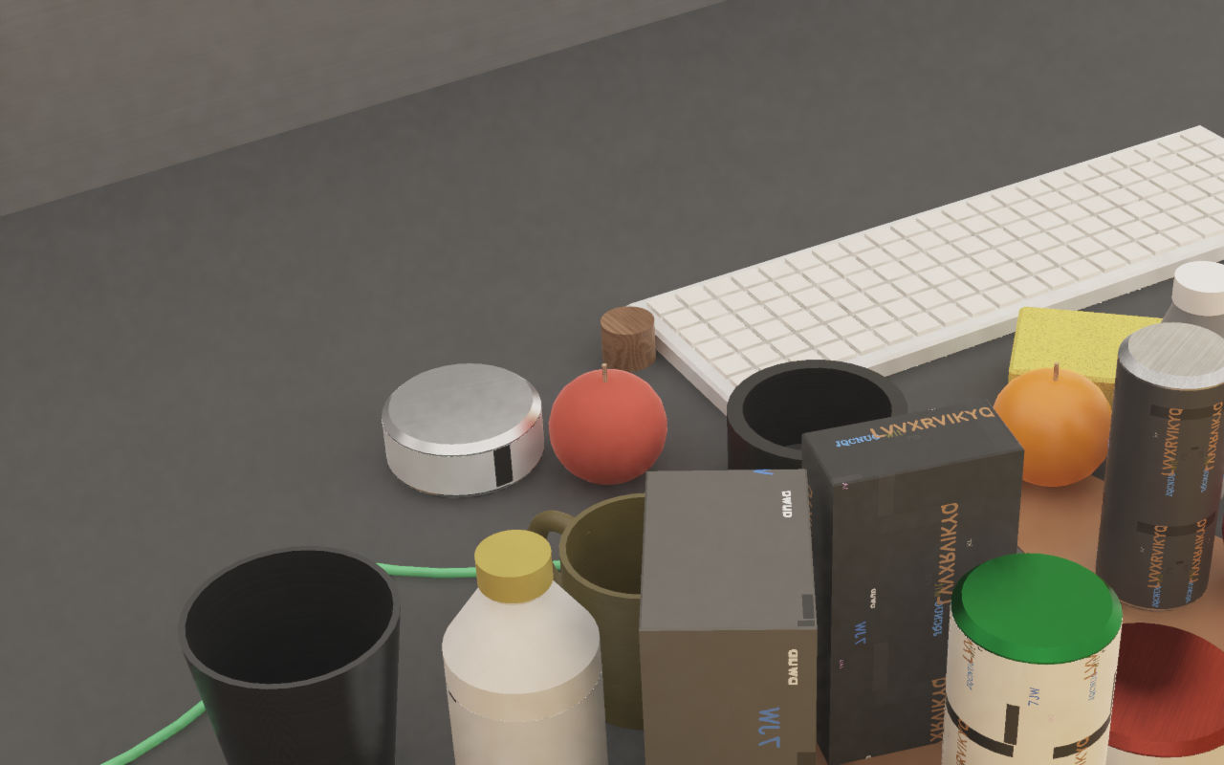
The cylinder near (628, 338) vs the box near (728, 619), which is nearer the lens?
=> box
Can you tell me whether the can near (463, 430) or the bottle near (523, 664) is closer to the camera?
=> bottle
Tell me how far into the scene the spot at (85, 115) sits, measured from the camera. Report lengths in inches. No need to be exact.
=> 54
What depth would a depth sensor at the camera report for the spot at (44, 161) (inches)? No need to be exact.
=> 54
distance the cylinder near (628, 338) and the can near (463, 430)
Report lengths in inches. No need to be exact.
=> 5
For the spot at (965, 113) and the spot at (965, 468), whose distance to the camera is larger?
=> spot at (965, 113)
